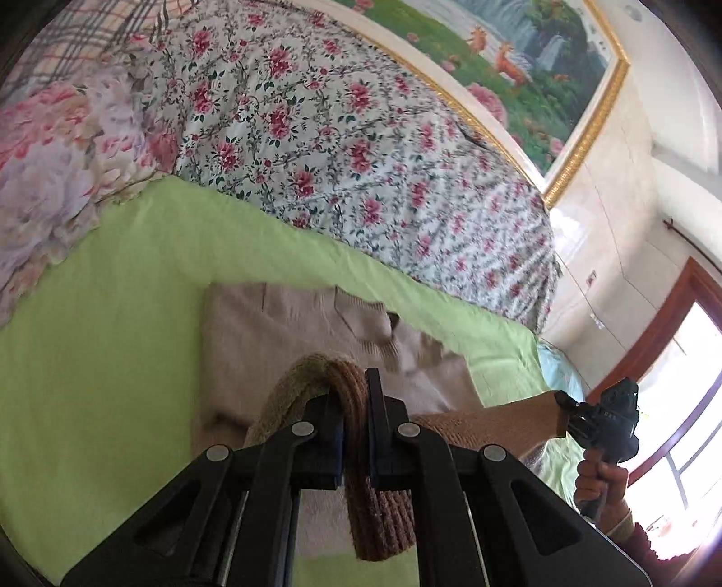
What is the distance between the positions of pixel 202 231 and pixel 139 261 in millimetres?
114

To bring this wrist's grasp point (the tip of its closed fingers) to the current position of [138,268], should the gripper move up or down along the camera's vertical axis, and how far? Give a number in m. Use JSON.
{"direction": "up", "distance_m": 0.077}

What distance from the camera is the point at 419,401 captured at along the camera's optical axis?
372mm

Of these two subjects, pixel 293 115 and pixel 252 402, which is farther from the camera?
pixel 293 115

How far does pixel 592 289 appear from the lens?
4.190ft

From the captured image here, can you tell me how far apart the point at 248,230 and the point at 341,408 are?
1.270 feet

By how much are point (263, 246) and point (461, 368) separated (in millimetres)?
436

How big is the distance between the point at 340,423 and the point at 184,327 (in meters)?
0.260

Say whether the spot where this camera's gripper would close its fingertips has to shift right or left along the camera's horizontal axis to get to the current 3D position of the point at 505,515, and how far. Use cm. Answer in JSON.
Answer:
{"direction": "right", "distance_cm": 3.5}

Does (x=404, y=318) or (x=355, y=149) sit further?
(x=404, y=318)

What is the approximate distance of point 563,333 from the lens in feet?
4.692

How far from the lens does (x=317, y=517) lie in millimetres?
193

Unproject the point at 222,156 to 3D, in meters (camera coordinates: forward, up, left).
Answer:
(0.378, 0.244, 0.223)

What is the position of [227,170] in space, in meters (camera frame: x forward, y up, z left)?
(0.400, 0.226, 0.221)

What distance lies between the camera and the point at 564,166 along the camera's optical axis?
739mm

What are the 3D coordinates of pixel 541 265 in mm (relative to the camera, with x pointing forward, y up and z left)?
(787, 127, -631)

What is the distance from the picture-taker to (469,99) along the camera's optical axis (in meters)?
0.574

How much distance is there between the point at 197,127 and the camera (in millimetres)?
334

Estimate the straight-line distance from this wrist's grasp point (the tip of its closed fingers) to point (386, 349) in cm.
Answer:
31.9

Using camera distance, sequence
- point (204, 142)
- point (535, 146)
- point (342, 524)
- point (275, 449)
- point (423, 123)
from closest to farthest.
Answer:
point (275, 449)
point (342, 524)
point (204, 142)
point (423, 123)
point (535, 146)

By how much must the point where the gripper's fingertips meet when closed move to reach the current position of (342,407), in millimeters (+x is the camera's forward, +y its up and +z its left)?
(-34, -3, 5)

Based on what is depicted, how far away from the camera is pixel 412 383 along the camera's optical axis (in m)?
0.403

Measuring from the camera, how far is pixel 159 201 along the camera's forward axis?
0.328 m

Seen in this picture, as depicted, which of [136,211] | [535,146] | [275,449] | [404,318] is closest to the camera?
[275,449]

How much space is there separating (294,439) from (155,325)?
0.861 feet

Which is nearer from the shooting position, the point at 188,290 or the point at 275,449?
the point at 275,449

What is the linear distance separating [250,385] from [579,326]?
80.96 inches
